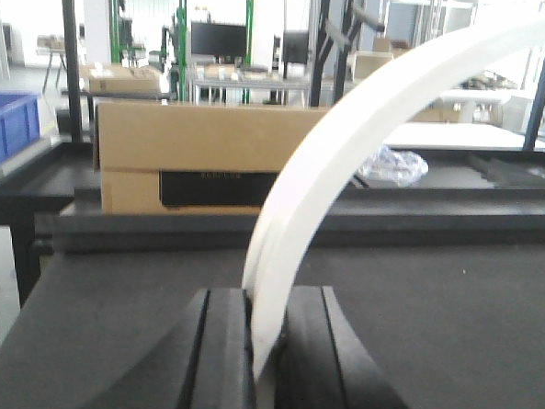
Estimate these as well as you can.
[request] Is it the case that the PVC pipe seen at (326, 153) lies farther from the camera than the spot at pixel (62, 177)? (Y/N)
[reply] N
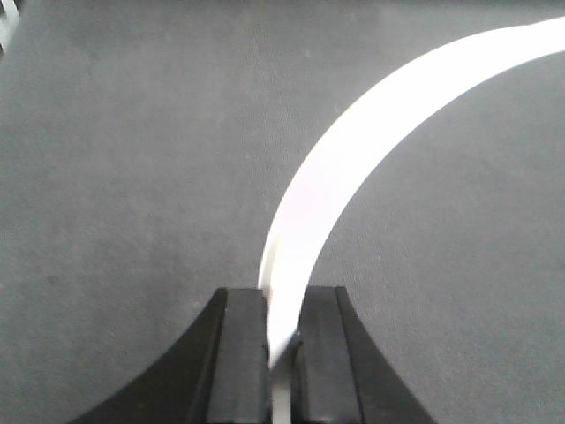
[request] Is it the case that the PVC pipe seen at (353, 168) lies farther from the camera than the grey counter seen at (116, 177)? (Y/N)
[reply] N
